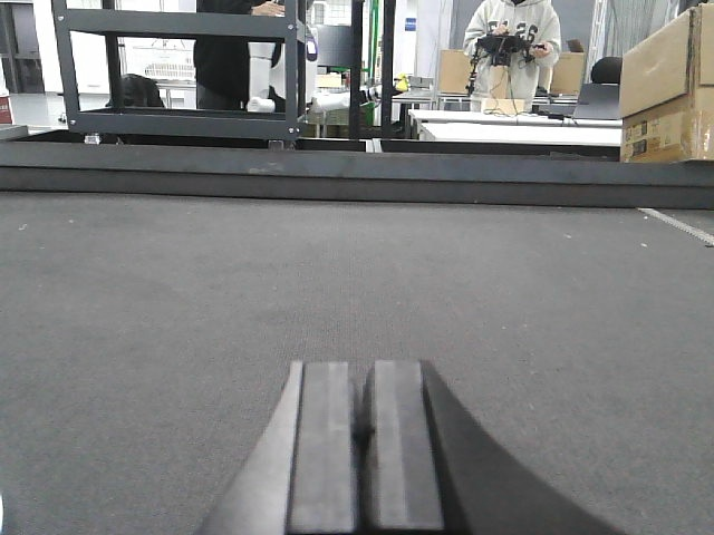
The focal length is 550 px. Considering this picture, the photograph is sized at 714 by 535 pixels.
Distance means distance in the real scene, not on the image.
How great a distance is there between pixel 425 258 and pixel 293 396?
60.8 centimetres

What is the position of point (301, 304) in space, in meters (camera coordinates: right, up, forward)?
(-0.056, -0.056, 0.561)

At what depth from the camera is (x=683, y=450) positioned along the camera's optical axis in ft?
1.18

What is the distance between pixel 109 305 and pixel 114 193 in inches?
19.12

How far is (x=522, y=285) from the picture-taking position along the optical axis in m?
0.62

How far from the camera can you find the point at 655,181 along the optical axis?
97.6cm

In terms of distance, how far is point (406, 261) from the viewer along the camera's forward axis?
686mm

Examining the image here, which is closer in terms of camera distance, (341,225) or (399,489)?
(399,489)

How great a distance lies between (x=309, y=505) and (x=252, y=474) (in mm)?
12

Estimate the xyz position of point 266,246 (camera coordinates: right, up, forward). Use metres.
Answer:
(-0.119, 0.003, 0.725)

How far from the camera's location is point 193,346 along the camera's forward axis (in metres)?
0.47

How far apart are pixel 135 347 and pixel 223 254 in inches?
9.21

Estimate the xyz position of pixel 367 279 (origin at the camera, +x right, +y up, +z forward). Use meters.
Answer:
(0.013, -0.034, 0.629)

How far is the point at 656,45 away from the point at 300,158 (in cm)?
69.9

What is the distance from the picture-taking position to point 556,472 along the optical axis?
1.119 ft

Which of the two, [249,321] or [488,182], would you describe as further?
[488,182]

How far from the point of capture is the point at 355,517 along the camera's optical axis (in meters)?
0.07

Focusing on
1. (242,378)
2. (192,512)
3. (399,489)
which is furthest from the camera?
(242,378)

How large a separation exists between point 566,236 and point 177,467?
0.64 m

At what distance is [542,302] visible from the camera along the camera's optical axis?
0.58m

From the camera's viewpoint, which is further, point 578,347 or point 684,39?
point 684,39

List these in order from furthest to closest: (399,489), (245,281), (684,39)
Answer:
1. (684,39)
2. (245,281)
3. (399,489)

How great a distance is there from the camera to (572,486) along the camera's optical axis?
33.0cm
